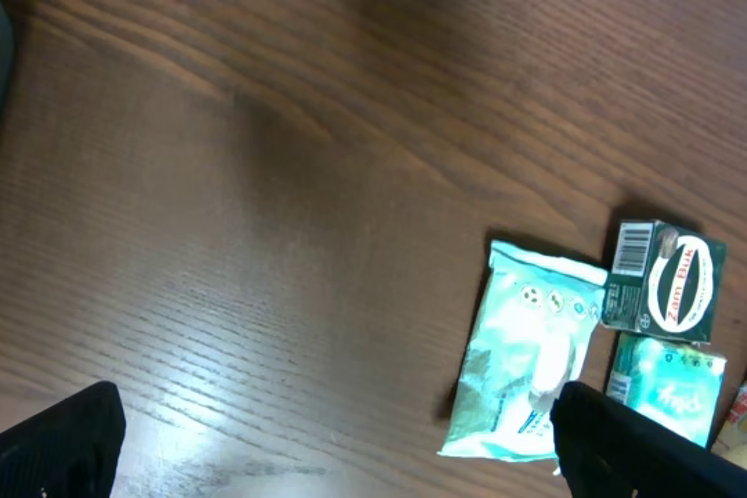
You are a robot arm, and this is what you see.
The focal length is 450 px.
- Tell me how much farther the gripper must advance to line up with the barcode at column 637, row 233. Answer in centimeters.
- Roughly 16.5 cm
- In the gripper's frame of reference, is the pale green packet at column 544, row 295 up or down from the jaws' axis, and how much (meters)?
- Down by 0.057 m
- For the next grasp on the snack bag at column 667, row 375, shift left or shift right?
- Right
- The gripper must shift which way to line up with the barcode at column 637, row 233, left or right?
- Right
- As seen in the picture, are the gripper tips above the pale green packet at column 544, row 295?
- No
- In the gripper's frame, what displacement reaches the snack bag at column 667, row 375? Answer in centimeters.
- Right by 19.1 cm / down by 10.4 cm / forward by 12.6 cm
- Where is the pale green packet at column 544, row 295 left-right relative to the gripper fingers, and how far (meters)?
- Right by 0.115 m
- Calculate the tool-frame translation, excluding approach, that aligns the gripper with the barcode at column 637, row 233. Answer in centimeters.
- Right by 17.5 cm / down by 3.2 cm
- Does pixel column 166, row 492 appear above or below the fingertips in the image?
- Below
